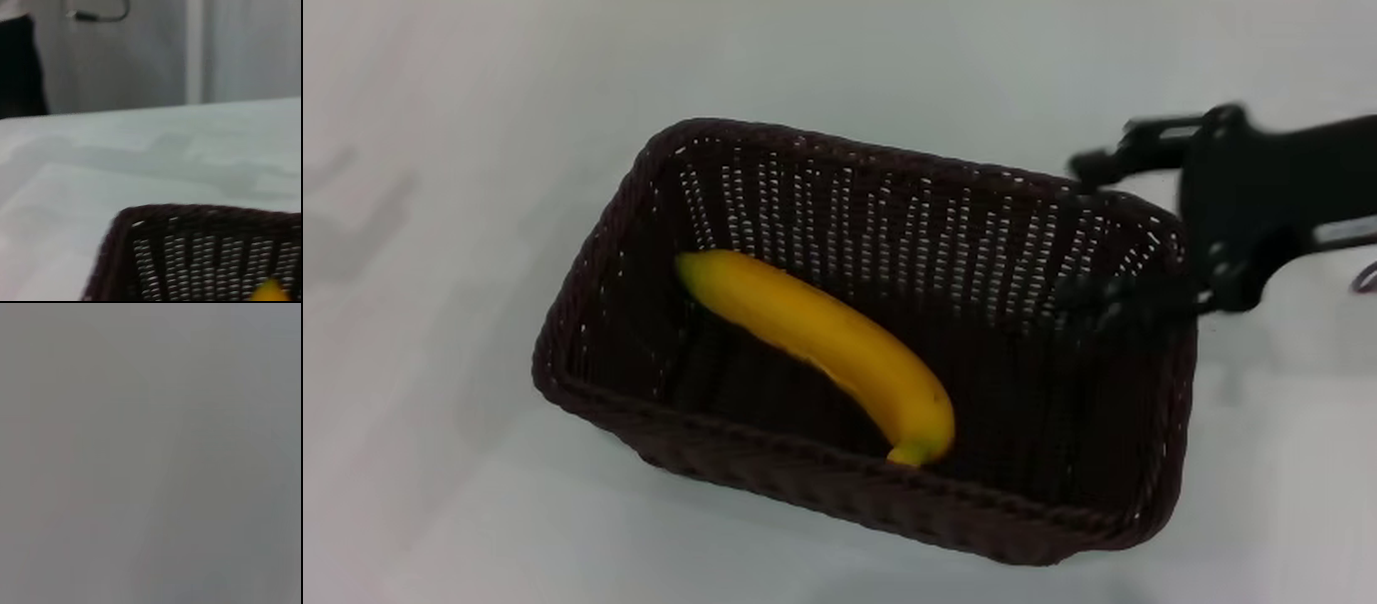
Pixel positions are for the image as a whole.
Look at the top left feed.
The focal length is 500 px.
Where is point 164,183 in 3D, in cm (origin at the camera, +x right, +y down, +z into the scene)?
(1.8, 4.4, 67.2)

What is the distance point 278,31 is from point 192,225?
852 millimetres

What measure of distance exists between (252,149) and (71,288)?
0.366m

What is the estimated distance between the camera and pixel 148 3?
1.725 m

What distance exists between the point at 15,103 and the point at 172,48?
0.782 meters

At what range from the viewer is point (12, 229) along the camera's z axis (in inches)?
23.28

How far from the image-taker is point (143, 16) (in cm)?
174.3

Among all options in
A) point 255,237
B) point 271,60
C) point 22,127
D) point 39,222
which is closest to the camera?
point 255,237

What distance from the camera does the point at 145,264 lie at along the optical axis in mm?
439

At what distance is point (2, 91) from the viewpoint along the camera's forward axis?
3.794 feet

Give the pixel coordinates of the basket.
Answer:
(120, 251)

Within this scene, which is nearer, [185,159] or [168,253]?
[168,253]

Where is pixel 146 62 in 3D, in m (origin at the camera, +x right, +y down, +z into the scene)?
(-0.013, -0.318, 1.826)

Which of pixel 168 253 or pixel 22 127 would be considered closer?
pixel 168 253

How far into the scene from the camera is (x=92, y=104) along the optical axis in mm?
1867

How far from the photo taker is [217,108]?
34.73 inches

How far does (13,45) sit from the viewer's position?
3.684 ft

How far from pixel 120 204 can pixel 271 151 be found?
0.254 meters
